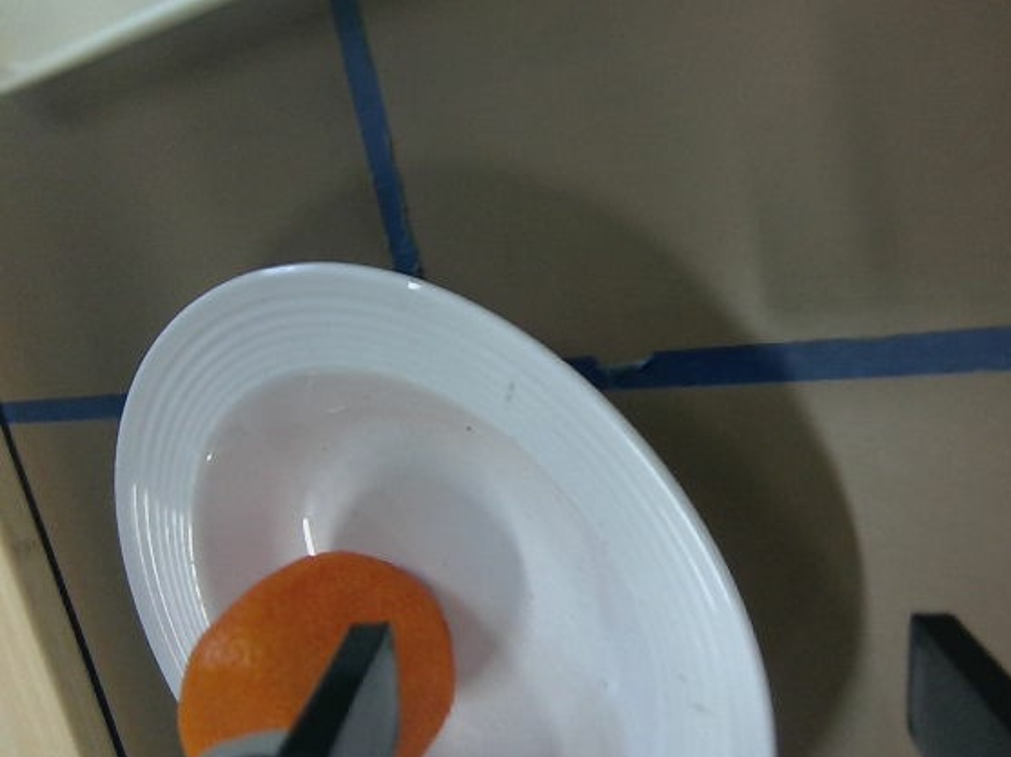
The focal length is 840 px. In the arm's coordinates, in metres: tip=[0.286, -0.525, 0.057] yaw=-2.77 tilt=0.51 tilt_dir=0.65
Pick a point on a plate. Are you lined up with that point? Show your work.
Plate: pixel (320, 407)
Where the gripper would land: (708, 566)
Gap right in the picture ≈ -0.123 m
Gap up in the picture ≈ 0.019 m
Picture right, in the arm's axes = (cos(yaw), sin(yaw)) = (cos(-2.77), sin(-2.77)) = (-0.932, -0.363)
Picture up, in the arm's axes = (-sin(yaw), cos(yaw)) = (0.363, -0.932)
Move = gap right * picture right + gap up * picture up = -0.123 * (-0.932, -0.363) + 0.019 * (0.363, -0.932) = (0.122, 0.027) m
New position = tip + move = (0.286, -0.525) + (0.122, 0.027) = (0.408, -0.498) m
Distance to move = sqrt(0.122^2 + 0.027^2) = 0.125 m
Lined up (within 0.02 m)? 0.125 >= 0.02, so no
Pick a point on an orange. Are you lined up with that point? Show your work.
Orange: pixel (256, 668)
Where the gripper would land: (708, 566)
Gap right in the picture ≈ -0.113 m
Gap up in the picture ≈ -0.041 m
Picture right, in the arm's axes = (cos(yaw), sin(yaw)) = (cos(-2.77), sin(-2.77)) = (-0.932, -0.363)
Picture up, in the arm's axes = (-sin(yaw), cos(yaw)) = (0.363, -0.932)
Move = gap right * picture right + gap up * picture up = -0.113 * (-0.932, -0.363) + (-0.041) * (0.363, -0.932) = (0.090, 0.079) m
New position = tip + move = (0.286, -0.525) + (0.090, 0.079) = (0.376, -0.446) m
Distance to move = sqrt(0.090^2 + 0.079^2) = 0.120 m
Lined up (within 0.02 m)? 0.120 >= 0.02, so no
